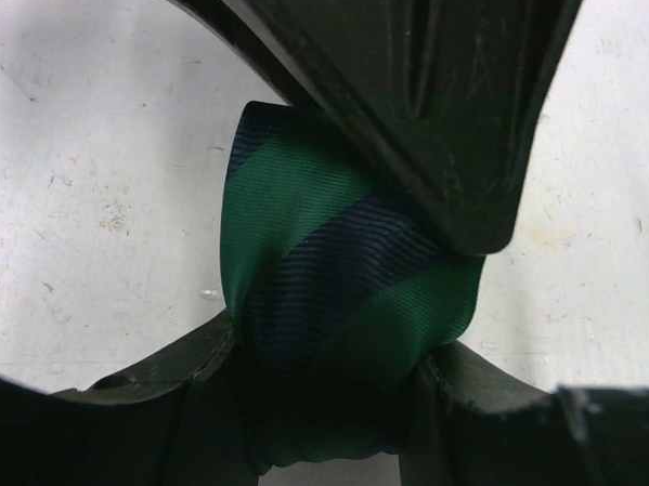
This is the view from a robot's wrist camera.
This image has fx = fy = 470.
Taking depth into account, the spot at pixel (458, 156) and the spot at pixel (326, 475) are 11 centimeters apart.
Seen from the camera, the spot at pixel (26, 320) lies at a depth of 15 centimeters.
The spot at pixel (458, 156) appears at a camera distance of 8 centimeters.
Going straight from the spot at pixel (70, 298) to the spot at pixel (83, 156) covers 5 centimeters.
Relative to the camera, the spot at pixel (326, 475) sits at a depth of 14 centimeters.
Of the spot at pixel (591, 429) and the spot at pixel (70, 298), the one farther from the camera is the spot at pixel (70, 298).
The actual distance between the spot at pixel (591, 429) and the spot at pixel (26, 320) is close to 16 centimeters.
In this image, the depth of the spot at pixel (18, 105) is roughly 17 centimeters.
